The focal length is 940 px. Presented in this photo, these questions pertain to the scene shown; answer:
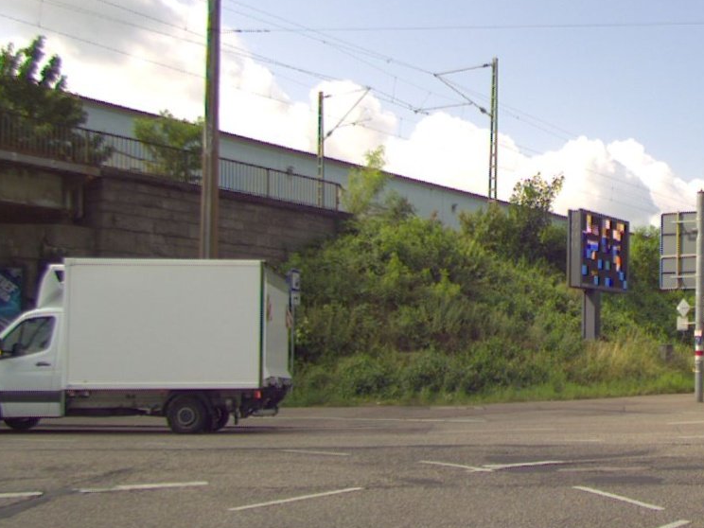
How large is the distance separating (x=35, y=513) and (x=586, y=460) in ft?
19.4

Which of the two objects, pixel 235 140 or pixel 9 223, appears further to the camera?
pixel 235 140

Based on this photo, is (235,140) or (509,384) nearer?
(509,384)

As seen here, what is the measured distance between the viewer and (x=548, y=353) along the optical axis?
30449 millimetres

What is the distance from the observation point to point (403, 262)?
32.6 m

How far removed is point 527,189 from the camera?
138 feet

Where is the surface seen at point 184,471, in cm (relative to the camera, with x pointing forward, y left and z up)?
(1104, 183, -225)

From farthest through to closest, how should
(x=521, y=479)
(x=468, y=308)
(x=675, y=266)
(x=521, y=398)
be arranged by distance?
(x=468, y=308), (x=675, y=266), (x=521, y=398), (x=521, y=479)

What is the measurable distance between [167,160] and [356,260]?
21.0ft

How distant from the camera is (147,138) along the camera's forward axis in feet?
103

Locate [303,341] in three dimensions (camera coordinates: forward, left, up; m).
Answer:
(28.33, 1.32, -2.17)

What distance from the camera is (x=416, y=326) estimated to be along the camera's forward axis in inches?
1152

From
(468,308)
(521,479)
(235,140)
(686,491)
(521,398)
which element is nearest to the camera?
(686,491)

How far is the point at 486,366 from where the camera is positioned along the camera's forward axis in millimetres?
27931

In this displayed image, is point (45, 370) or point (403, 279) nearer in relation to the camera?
point (45, 370)

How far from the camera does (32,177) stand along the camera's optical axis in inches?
1134

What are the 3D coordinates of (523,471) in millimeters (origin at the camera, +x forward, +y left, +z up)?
(9961, -1852, -2169)

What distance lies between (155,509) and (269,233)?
25.1m

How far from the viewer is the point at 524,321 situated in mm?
32852

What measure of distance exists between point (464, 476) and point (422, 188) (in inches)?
2807

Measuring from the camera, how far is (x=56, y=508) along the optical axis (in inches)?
339

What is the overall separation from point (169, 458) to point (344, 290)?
1787cm

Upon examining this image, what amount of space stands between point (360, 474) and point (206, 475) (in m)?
1.67
